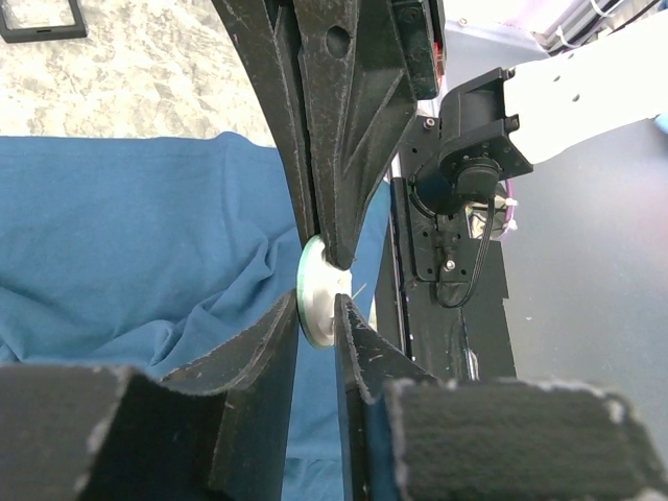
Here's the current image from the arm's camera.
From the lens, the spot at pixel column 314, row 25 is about 0.116 meters away.
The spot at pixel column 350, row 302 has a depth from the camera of 0.131 meters.
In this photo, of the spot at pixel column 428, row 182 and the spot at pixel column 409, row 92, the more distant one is the spot at pixel column 428, row 182.
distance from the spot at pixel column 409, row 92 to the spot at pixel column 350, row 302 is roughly 0.090 meters
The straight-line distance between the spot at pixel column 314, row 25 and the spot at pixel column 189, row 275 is 0.278 meters.
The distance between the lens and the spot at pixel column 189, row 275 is 0.353 meters.
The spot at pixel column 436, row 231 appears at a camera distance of 0.431 meters.
